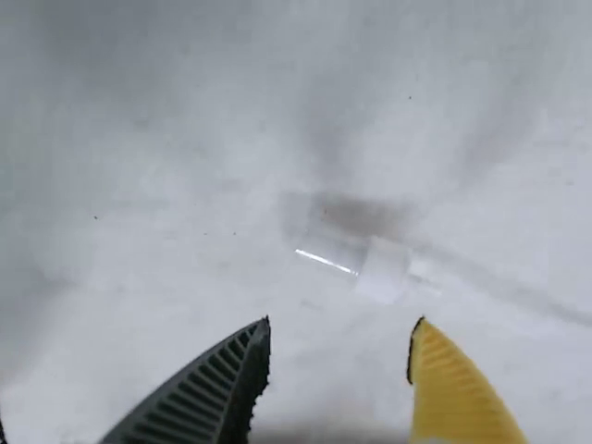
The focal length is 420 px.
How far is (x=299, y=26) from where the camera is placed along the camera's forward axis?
0.145 meters

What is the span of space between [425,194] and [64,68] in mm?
145

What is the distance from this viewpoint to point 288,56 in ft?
0.490

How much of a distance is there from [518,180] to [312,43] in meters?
0.098

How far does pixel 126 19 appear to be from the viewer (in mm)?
145

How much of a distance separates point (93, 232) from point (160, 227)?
0.095 ft

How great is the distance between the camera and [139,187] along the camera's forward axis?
17.1 cm

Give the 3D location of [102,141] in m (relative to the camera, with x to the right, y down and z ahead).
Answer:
(-0.076, -0.032, 0.163)

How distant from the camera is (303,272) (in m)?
0.188

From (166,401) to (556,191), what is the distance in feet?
0.543

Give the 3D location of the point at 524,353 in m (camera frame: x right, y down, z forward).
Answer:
(0.113, 0.065, 0.208)

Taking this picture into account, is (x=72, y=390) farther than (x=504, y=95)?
Yes

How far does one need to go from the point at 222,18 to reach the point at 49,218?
0.359ft

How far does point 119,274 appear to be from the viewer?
0.621 feet

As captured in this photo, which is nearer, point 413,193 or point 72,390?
point 413,193

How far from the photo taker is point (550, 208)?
174 millimetres

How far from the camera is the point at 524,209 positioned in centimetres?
17.5

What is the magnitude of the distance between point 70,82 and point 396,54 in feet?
0.389

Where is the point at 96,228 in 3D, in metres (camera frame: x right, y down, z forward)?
(-0.086, 0.002, 0.179)

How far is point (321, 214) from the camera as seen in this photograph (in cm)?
17.6
